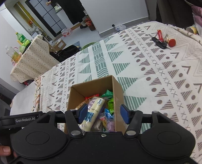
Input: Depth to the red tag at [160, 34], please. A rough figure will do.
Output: 358 mm
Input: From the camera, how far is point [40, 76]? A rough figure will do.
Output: 684 mm
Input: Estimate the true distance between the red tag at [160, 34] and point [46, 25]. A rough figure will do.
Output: 3380 mm
